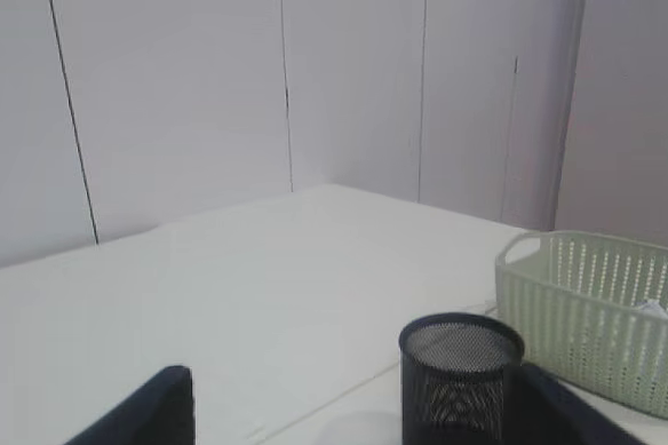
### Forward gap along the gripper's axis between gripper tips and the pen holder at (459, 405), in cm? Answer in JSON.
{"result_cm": 19.6}

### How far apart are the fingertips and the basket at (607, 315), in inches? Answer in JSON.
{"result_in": 15.3}

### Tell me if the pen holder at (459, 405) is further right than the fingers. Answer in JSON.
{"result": true}

